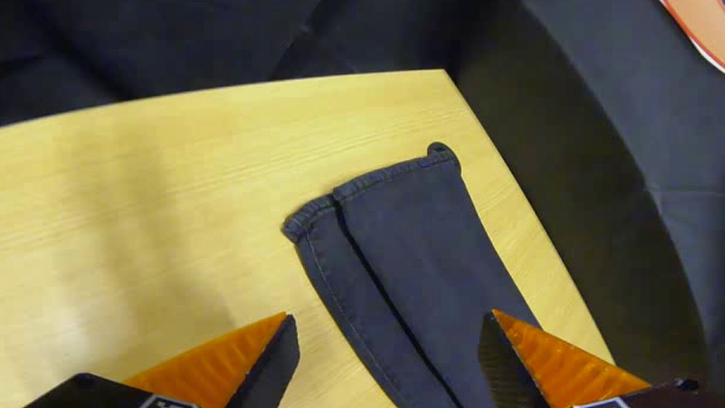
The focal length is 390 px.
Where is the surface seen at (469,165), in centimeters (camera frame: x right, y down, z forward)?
(14.1, -5.7, 48.4)

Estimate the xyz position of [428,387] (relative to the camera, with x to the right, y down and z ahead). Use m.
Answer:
(0.053, 0.183, 0.293)

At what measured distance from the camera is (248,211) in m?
0.287

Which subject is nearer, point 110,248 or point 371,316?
point 110,248

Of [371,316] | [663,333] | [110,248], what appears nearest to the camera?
[110,248]

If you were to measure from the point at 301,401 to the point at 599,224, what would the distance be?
1.478 ft

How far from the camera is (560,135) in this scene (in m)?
0.452

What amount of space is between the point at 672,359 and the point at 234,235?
0.675m

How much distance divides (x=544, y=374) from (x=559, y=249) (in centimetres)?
49.6

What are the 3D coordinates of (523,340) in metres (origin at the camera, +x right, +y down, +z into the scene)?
(0.055, 0.057, 0.118)

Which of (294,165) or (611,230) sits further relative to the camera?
(611,230)

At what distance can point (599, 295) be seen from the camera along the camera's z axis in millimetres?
497

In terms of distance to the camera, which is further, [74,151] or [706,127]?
[706,127]

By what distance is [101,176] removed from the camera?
228 millimetres

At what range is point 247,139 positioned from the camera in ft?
1.019

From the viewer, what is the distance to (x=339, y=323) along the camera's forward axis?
28.4 centimetres

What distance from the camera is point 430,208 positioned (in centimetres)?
37.4

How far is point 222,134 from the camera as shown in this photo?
11.75 inches

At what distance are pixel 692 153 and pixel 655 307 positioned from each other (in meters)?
0.271

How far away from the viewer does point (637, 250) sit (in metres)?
0.420

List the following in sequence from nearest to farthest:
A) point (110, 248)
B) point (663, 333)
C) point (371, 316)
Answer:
1. point (110, 248)
2. point (371, 316)
3. point (663, 333)

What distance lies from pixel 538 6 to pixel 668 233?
15.03 inches

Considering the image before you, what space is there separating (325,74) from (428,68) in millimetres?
175
